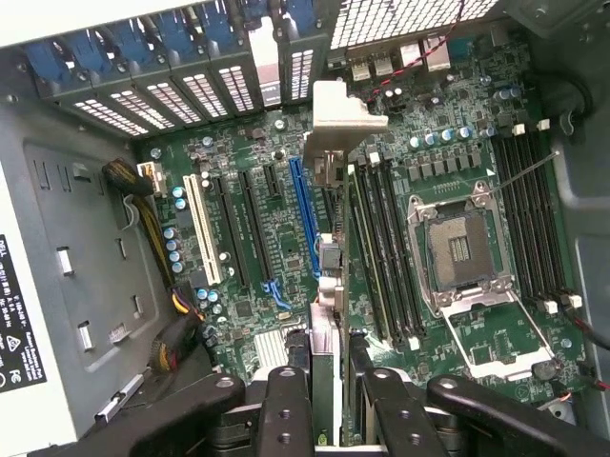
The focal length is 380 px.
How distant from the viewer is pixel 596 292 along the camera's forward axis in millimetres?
294

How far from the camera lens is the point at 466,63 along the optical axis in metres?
0.301

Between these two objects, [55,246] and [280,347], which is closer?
[55,246]

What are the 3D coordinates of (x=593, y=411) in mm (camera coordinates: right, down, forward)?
(251, 155, 322)

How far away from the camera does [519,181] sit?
0.302 meters

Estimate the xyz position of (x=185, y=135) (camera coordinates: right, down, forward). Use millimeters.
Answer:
(-94, -77, 296)

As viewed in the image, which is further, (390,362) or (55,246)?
(390,362)

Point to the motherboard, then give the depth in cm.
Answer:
[457,181], 30.4 cm

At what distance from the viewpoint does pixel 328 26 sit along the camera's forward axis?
191 mm

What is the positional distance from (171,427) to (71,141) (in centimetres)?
18.9

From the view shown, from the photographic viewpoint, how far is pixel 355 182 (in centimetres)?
29.1

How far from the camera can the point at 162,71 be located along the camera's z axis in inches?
7.42

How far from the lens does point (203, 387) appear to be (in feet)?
0.318

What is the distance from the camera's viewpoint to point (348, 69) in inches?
11.23

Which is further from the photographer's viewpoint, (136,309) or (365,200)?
(365,200)

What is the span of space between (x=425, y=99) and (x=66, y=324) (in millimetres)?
286

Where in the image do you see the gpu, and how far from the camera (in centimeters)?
(324,328), 14.3 centimeters

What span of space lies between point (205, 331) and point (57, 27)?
0.719 feet

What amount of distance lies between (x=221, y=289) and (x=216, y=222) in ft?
0.178
